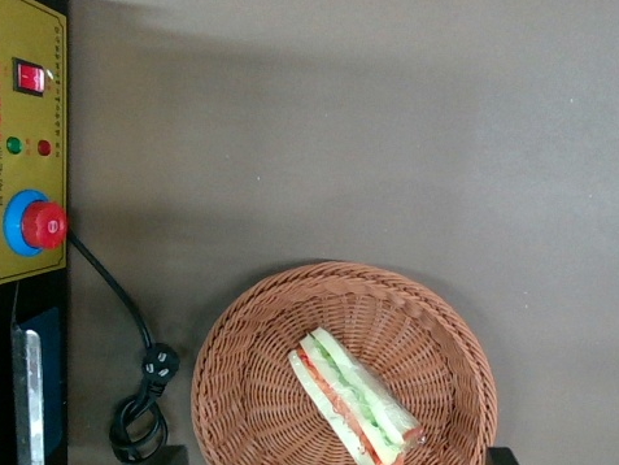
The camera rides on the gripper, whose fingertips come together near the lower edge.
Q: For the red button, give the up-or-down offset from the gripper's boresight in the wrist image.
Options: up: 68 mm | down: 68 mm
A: up: 68 mm
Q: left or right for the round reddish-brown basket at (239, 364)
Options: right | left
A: left
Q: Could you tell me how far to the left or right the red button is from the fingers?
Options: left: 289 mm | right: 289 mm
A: left: 289 mm
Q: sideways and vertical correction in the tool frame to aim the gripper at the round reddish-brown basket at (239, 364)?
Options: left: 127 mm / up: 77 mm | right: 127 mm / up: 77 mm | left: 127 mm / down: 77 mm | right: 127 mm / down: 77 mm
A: left: 127 mm / down: 77 mm
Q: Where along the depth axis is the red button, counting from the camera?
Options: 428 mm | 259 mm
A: 428 mm
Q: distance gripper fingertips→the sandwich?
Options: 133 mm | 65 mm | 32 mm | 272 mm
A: 272 mm
